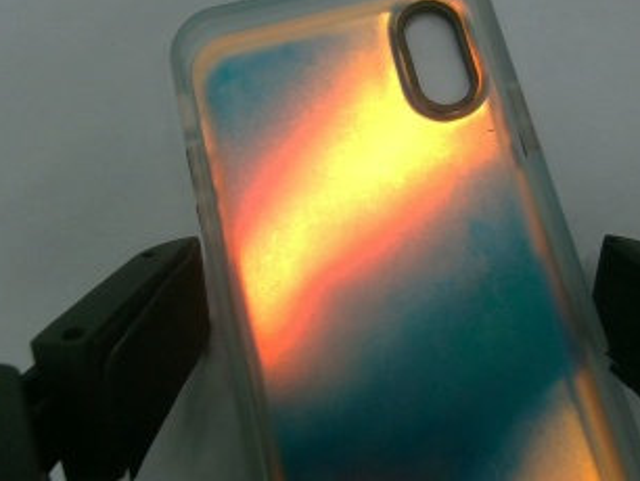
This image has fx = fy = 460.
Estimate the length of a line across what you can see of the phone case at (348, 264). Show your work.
Real size ≈ 8.1 cm
Edge pixels: (212, 302), (557, 208)
Size in the image = sqrt((557 - 212)^2 + (302 - 208)^2) = 358 px
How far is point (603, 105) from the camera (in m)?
0.11
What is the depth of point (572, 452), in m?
0.09
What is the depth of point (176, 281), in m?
0.08
